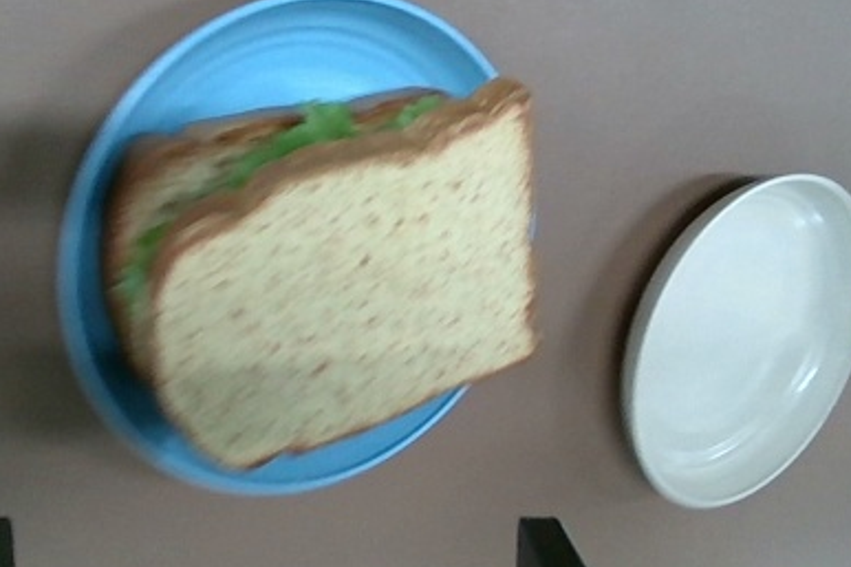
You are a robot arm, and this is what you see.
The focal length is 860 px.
How far to the left or right of where the gripper is pointing is the sandwich at column 351, row 283? Measure in m.
=> 0.019m right
Along the direction of approach, how far does the sandwich at column 351, row 283 lie ahead of the tips?
1) 0.303m
2) 0.103m
3) 0.211m
4) 0.147m
=> 2) 0.103m
What is the Euclidean distance from the gripper fingertips to the blue plate at column 270, row 47?
1) 0.195m
2) 0.066m
3) 0.038m
4) 0.113m
=> 1) 0.195m
Should the gripper go up or down in the onboard camera view so it's aimed squarely at the sandwich at column 351, row 283?
1) down
2) up
=> 2) up
